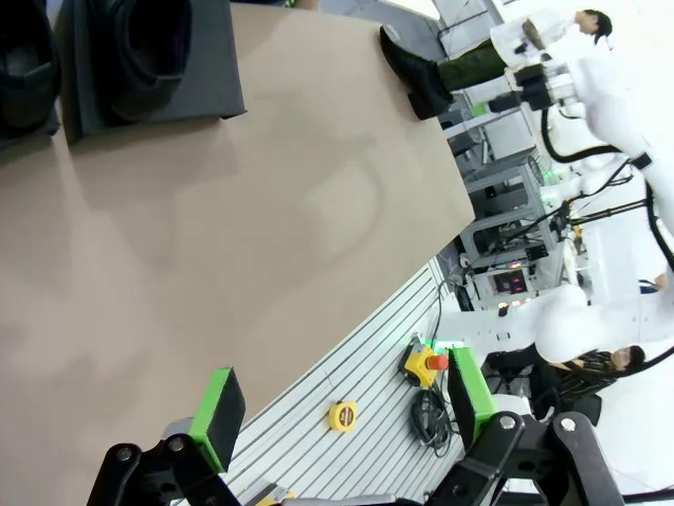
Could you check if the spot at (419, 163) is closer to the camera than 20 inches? no
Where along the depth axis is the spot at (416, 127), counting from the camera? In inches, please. 35.5 inches
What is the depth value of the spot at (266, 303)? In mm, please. 501 millimetres
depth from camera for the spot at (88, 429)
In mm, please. 305 millimetres
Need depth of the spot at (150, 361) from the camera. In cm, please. 37.4 centimetres
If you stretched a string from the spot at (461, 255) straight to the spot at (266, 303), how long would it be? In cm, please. 270.8 centimetres
